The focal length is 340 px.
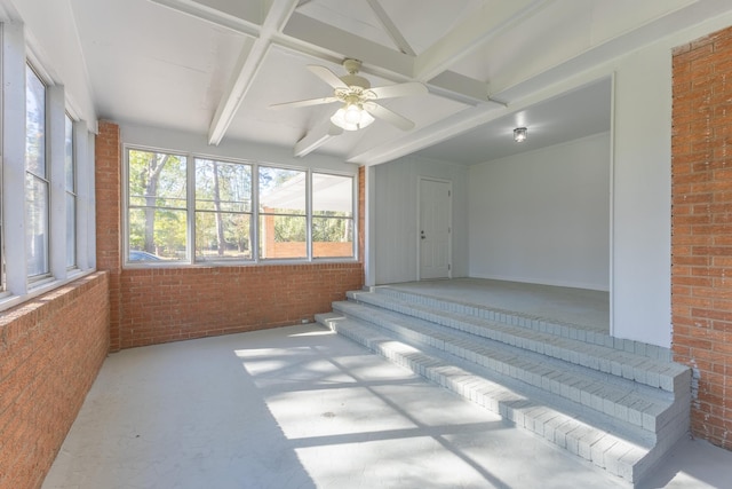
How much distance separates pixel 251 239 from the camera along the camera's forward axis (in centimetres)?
562

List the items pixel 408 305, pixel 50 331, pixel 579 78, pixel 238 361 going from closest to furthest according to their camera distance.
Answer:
pixel 50 331, pixel 579 78, pixel 238 361, pixel 408 305

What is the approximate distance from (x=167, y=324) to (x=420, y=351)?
3.58m

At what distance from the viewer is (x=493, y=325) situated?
152 inches

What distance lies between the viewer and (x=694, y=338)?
8.23 ft

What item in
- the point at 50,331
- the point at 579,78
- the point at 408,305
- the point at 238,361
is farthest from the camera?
the point at 408,305

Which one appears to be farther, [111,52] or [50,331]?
[111,52]

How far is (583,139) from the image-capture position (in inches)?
228

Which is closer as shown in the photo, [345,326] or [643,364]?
[643,364]

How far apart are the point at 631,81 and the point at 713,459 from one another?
2.79m

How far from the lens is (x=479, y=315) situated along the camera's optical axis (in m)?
4.26

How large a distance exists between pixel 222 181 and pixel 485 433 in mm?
4840

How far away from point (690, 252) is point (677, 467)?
1452 mm

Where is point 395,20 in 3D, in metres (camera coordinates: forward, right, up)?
(3.56, 0.30, 2.31)

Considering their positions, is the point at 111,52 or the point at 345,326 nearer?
the point at 111,52

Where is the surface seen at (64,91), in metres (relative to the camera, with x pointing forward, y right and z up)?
(2.84, -2.48, 1.26)

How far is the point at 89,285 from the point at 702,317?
5083 mm

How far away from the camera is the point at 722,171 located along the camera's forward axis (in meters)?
2.39

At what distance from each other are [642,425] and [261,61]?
3.93m

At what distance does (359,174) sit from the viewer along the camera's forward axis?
21.5 ft

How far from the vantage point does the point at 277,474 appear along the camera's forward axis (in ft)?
7.09

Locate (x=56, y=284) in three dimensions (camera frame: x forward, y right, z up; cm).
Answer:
(269, -242, -31)

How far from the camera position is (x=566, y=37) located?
290 cm
